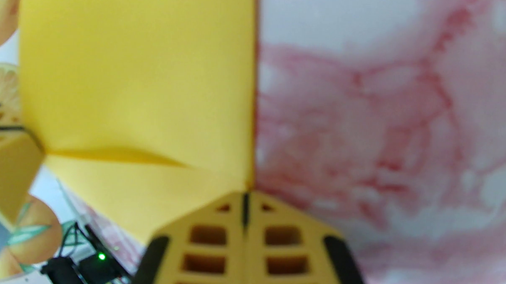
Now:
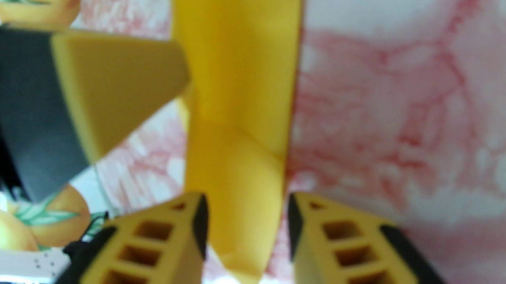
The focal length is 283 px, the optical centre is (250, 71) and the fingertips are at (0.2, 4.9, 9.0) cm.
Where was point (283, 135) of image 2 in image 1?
[245, 159]
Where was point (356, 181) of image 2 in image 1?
[330, 204]
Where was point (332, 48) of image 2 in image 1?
[295, 67]
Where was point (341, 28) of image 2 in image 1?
[305, 44]
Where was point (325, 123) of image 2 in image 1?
[292, 148]
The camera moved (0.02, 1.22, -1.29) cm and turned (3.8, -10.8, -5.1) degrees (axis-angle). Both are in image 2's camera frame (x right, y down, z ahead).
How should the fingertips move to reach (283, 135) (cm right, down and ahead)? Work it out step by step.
Same point in image 1: (245, 159)
Lens distortion: small
Without the rotation = (245, 159) rotated by (-3.8, 10.8, 5.1) degrees = (290, 183)
Parallax in y = 183 - 135 = 48 px
Pixels from centre = 183 - 71 = 112 px
Depth = (focal length * move down - pixels from centre * move ahead) / parallax = (283 * 1.22 - 112 * (-1.29)) / 48 = (345.26 - (-144.48)) / 48 = 489.74 / 48 = 10.2 cm
Right of the camera = (x - centre x) * depth / focal length = (283 - 250) * 10.2 / 283 = 1.2 cm
Down from the camera = (y - centre y) * depth / focal length = (135 - 71) * 10.2 / 283 = 2.3 cm
Offset = (right, down, depth) - fingertips = (1.2, 2.3, 10.2) - (0.2, 4.9, 9.0) = (1.0, -2.6, 1.2) cm
Is that point where the fingertips would close? no
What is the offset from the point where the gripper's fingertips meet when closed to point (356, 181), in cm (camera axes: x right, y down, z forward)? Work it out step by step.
Same point in image 1: (330, 204)
Lens distortion: small
Without the rotation = (330, 204) rotated by (-3.8, 10.8, 5.1) degrees = (381, 249)
Parallax in y = 249 - 181 = 68 px
Pixels from centre = 249 - 71 = 178 px
Depth = (focal length * move down - pixels from centre * move ahead) / parallax = (283 * 1.22 - 178 * (-1.29)) / 68 = (345.26 - (-229.62)) / 68 = 574.88 / 68 = 8.5 cm
Right of the camera ≈ 3.6 cm
Down from the camera ≈ 3.7 cm
Offset = (right, down, depth) - fingertips = (3.6, 3.7, 8.5) - (0.2, 4.9, 9.0) = (3.4, -1.2, -0.5) cm
Is that point where the fingertips would close? maybe
